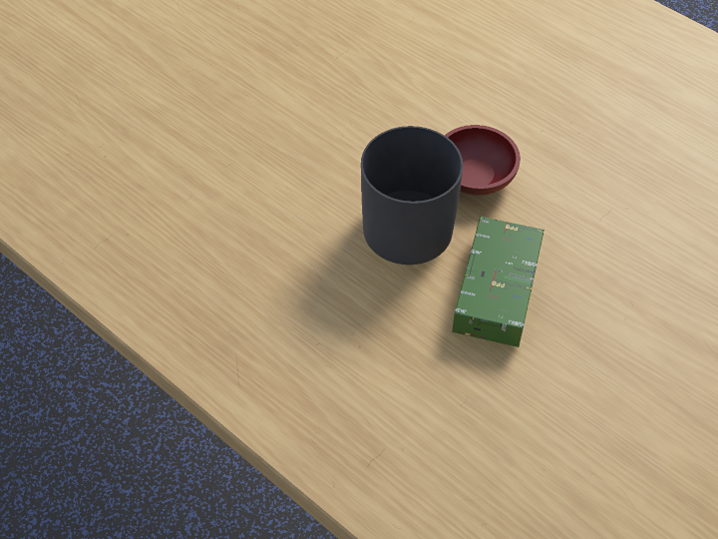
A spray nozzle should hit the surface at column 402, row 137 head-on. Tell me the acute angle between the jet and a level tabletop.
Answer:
1°.
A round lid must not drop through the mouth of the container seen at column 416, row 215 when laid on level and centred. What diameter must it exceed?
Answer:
85 mm.
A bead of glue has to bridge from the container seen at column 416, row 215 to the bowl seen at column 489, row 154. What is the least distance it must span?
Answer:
11 mm.
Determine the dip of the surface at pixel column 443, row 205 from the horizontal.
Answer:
89°.
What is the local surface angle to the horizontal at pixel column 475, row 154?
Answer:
28°.
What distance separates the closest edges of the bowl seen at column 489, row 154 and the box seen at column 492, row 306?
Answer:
34 mm.
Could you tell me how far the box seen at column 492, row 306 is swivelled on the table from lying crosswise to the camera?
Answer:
75°.
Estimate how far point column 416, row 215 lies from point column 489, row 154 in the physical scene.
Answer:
166 mm.
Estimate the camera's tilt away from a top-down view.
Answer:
36°.
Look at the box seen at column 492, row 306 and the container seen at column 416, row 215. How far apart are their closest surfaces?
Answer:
21 mm.
